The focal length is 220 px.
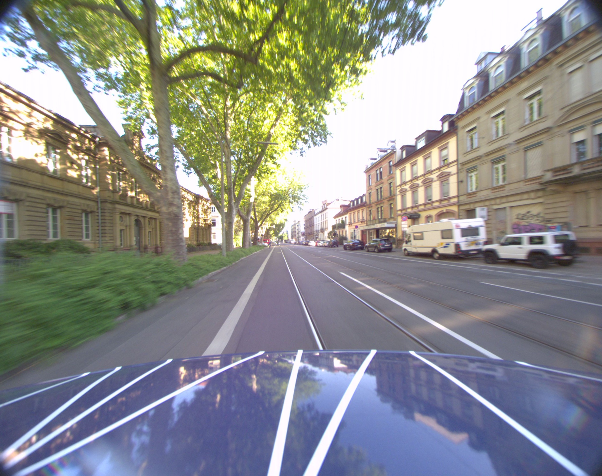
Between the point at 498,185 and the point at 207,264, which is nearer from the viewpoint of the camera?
the point at 207,264

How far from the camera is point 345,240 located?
171 feet

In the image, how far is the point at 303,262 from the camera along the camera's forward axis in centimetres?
1651

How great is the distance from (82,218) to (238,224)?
2082 inches

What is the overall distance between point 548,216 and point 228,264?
21.5m

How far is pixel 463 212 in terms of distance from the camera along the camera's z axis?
2091 cm

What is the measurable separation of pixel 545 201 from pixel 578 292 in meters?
12.2

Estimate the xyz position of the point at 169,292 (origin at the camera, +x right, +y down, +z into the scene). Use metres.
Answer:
(-3.77, 1.59, 6.23)

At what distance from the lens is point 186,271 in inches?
324

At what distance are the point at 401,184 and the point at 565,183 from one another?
18696 millimetres

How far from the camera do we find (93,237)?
1776cm

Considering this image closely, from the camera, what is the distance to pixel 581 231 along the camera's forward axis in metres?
12.9

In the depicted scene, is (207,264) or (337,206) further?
(337,206)

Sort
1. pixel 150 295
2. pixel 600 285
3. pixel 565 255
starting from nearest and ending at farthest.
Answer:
pixel 150 295
pixel 600 285
pixel 565 255

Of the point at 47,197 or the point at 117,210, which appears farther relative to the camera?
the point at 117,210

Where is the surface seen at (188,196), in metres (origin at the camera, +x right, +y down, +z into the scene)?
(-18.99, -6.87, 36.80)

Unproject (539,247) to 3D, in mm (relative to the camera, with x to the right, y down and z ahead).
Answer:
(11227, 463, 10199)

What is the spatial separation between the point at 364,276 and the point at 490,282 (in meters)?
4.46

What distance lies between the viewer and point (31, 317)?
2832 millimetres

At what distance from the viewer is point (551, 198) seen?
14252mm

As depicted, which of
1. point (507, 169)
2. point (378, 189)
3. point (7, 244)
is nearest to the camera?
point (7, 244)

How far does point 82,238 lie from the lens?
55.4 feet

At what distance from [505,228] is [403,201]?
14357 mm
